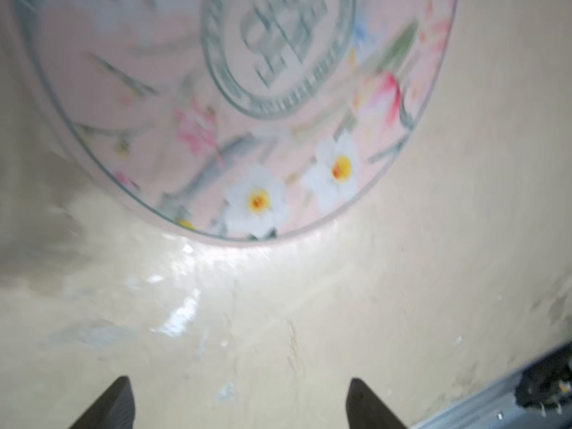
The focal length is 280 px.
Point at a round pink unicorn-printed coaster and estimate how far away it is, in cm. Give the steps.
Position in the image: (239, 110)
Edge pixels: (48, 119), (418, 119)
Apparent size = 418 - 48 = 370 px
Physical size ~ 16.2 cm
Distance = focal length * physical size / apparent size = 280 * 16.2 / 370 = 12.3 cm
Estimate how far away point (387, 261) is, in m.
0.179
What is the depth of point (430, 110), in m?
0.143
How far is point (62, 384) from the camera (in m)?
0.139
